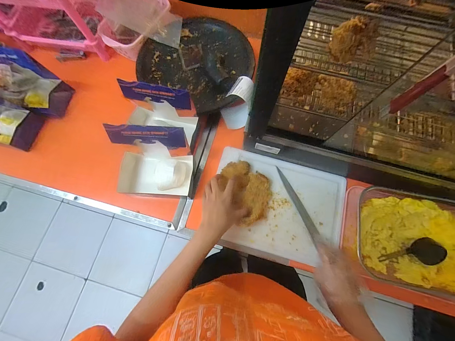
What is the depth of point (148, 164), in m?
0.416
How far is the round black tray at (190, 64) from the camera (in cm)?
60.7
